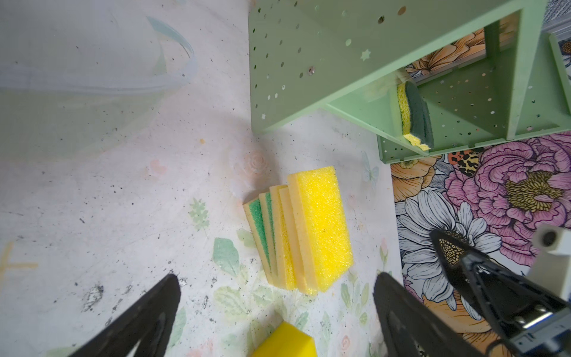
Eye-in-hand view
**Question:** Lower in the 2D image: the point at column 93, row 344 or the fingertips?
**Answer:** the point at column 93, row 344

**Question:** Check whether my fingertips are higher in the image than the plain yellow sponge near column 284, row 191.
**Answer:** no

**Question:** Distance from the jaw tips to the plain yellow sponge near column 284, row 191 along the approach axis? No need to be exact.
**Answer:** about 5 inches

